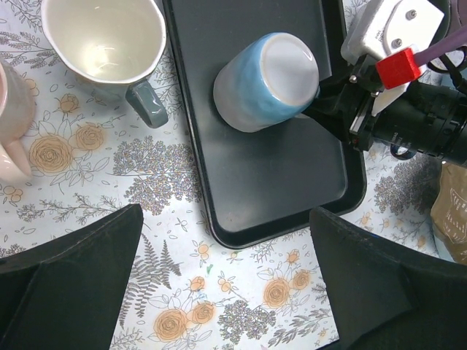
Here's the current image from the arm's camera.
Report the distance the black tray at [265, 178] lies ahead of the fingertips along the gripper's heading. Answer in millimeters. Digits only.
160

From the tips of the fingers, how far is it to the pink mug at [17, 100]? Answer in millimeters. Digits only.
199

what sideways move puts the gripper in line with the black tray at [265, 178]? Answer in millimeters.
right: 50

